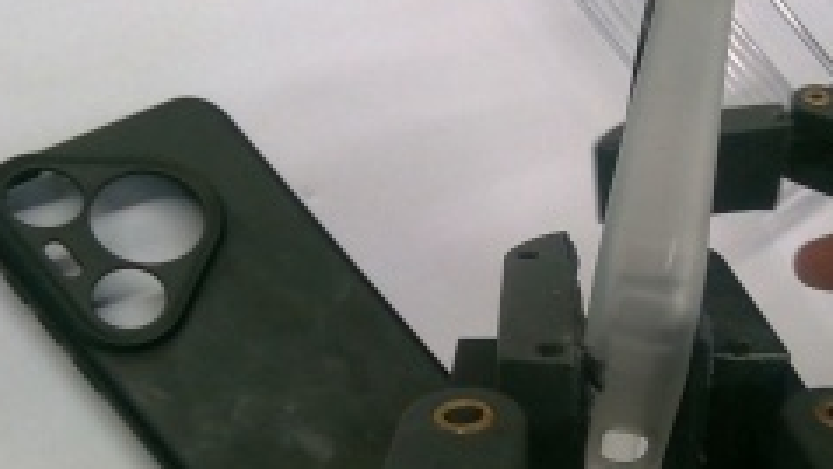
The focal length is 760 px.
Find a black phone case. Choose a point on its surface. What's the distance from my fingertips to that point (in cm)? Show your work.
Where the fingertips would meet: at (596, 304), depth ~ 11.2 cm
Black phone case: at (264, 386), depth ~ 20.5 cm
Forward = object depth - fingertip depth = 20.5 - 11.2 = 9.3 cm
Right of the fingertips ~ -8.1 cm
Down from the fingertips ~ 2.4 cm
Straight-line distance = sqrt(forward**2 + right**2 + down**2) = sqrt(9.3**2 + (-8.1)**2 + 2.4**2) = 12.6 cm
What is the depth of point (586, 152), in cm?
31.1
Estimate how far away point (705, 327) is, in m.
0.08
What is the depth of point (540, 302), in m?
0.09
